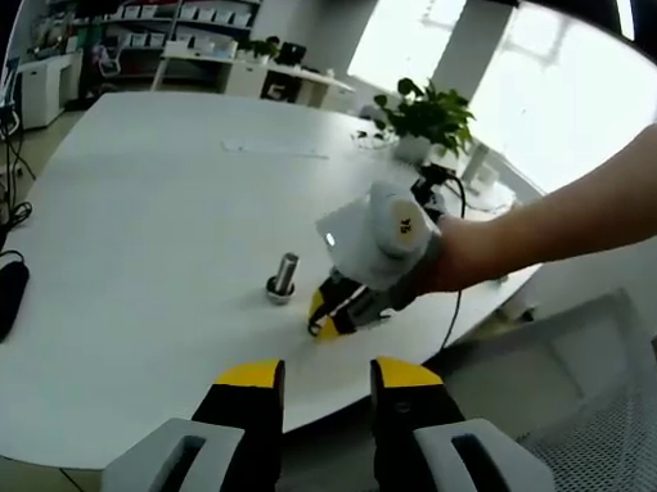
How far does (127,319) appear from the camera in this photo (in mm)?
232

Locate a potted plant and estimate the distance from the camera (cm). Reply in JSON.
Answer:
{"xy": [419, 117], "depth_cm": 92.5}

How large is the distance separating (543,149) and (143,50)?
239.40 inches

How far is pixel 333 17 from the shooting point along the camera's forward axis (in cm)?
401.8

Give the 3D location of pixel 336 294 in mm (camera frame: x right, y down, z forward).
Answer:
(8, 53, 291)

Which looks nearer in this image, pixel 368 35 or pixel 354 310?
pixel 354 310

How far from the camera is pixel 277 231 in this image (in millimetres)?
433

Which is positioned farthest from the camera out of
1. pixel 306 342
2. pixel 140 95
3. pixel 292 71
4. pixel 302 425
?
pixel 292 71

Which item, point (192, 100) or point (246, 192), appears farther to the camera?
point (192, 100)

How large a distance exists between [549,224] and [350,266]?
0.181 metres

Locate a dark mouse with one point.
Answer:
(5, 298)

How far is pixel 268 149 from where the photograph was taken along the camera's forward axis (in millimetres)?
665

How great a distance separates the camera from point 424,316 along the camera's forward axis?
1.316ft

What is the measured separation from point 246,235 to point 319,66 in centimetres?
546.2

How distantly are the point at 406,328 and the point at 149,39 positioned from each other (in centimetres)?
563.4

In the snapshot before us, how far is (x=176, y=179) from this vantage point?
442mm

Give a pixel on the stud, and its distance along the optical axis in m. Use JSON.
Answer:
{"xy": [282, 278], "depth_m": 0.311}

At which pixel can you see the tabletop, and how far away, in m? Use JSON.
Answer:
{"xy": [126, 248], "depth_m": 0.295}

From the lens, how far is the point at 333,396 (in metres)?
0.261

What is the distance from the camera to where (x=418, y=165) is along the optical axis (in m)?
1.062

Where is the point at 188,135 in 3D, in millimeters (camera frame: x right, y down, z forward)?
(-360, -284, 593)
